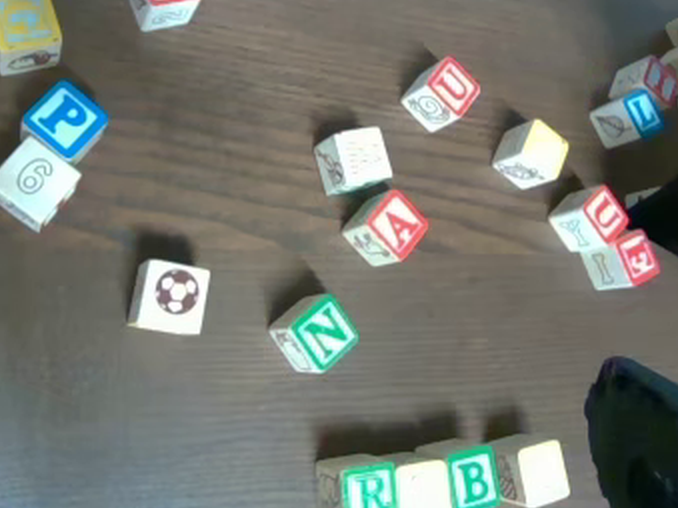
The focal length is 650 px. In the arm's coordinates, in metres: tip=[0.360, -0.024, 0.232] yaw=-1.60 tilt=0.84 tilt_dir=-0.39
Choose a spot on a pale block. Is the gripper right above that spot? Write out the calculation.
Pale block: pixel (533, 149)
Going straight down, the gripper lands at: (78, 382)
Error right in the image ≈ 0.259 m
Error up in the image ≈ 0.141 m
Image right, in the arm's axes = (cos(yaw), sin(yaw)) = (cos(-1.60), sin(-1.60)) = (-0.029, -1.000)
Image up, in the arm's axes = (-sin(yaw), cos(yaw)) = (1.000, -0.029)
Move = error right × image right + error up × image up = 0.259 × (-0.029, -1.000) + 0.141 × (1.000, -0.029) = (0.133, -0.263) m
New position = tip + move = (0.360, -0.024) + (0.133, -0.263) = (0.493, -0.287) m
Distance to move = √(0.133² + (-0.263)²) = 0.295 m
Lined up (within 0.02 m)? 0.295 ≥ 0.02, so no
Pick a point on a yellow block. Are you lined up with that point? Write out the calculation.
Yellow block: pixel (21, 19)
Going straight down, the gripper lands at: (78, 382)
Error right in the image ≈ -0.047 m
Error up in the image ≈ 0.166 m
Image right, in the arm's axes = (cos(yaw), sin(yaw)) = (cos(-1.60), sin(-1.60)) = (-0.029, -1.000)
Image up, in the arm's axes = (-sin(yaw), cos(yaw)) = (1.000, -0.029)
Move = error right × image right + error up × image up = -0.047 × (-0.029, -1.000) + 0.166 × (1.000, -0.029) = (0.167, 0.042) m
New position = tip + move = (0.360, -0.024) + (0.167, 0.042) = (0.527, 0.018) m
Distance to move = √(0.167² + 0.042²) = 0.172 m
Lined up (within 0.02 m)? 0.172 ≥ 0.02, so no
